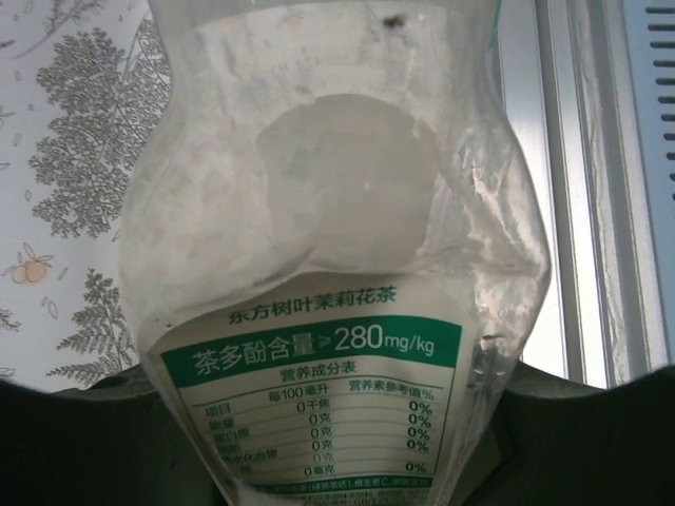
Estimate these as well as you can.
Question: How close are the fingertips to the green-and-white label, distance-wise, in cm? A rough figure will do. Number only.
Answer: 8

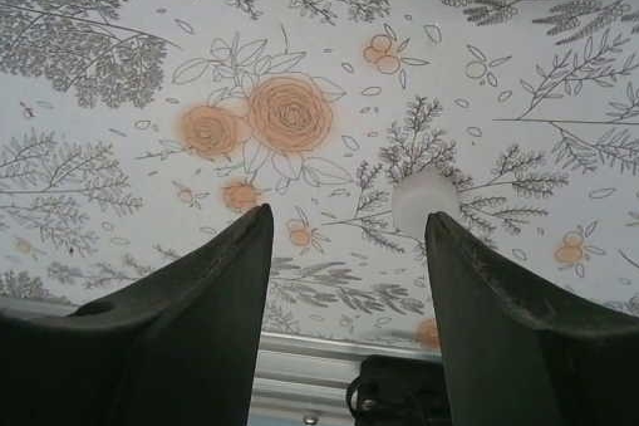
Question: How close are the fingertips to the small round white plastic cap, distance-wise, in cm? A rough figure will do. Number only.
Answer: 9

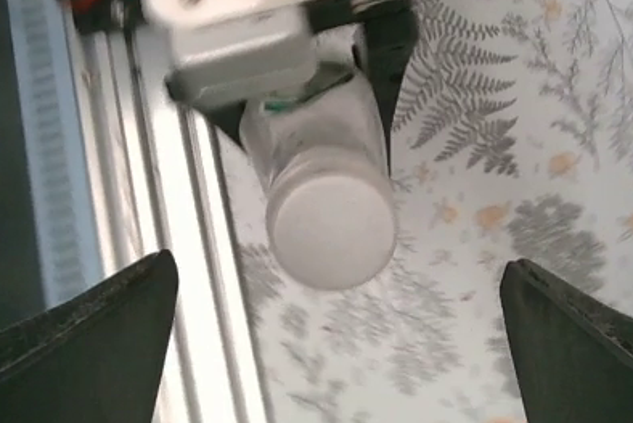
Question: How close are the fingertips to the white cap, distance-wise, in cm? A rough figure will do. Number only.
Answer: 4

